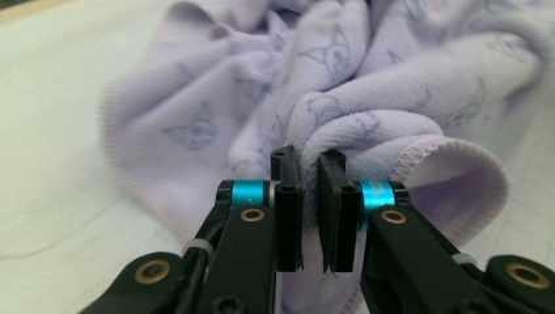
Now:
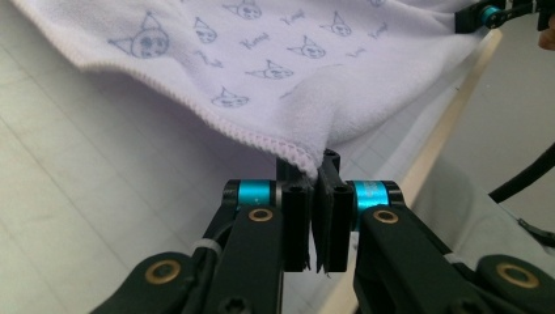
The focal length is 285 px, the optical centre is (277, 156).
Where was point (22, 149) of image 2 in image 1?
out of view
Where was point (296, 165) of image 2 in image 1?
moved
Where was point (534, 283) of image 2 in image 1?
on the gripper
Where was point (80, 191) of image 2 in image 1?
out of view
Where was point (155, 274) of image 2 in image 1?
on the gripper
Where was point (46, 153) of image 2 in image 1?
out of view
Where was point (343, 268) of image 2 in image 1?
on the gripper
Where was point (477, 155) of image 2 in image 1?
out of view
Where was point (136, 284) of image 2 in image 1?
on the gripper
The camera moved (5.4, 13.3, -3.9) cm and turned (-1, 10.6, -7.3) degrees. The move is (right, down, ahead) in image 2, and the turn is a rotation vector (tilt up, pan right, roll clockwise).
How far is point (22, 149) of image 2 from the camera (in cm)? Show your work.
Match in image 1: out of view, so can't triangulate
Estimated depth ≈ 11.8 cm
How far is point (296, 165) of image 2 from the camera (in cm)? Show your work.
Match in image 1: it moved, so can't triangulate
Estimated depth ≈ 9.3 cm
